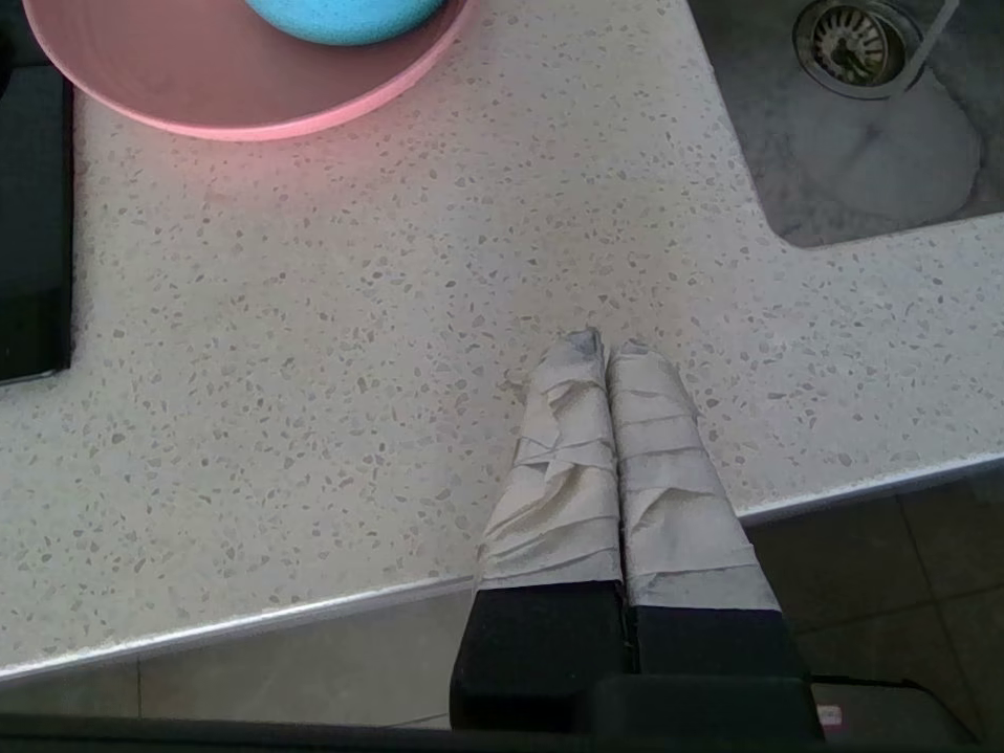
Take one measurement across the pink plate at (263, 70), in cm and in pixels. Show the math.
True span ≈ 14.9 cm
Edge pixels: (60, 70), (429, 70)
Span in pixels = 429 − 60 = 369 px
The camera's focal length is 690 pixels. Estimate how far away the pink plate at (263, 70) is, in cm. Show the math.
Distance = focal length × true span ÷ span in pixels = 690 × 14.9 ÷ 369 = 27.9 cm
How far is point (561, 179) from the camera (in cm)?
29.8
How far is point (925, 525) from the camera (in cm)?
107.6
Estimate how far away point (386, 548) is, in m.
0.253
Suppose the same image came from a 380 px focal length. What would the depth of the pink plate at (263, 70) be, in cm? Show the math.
Distance = focal length × true span ÷ span in pixels = 380 × 14.9 ÷ 369 = 15.3 cm
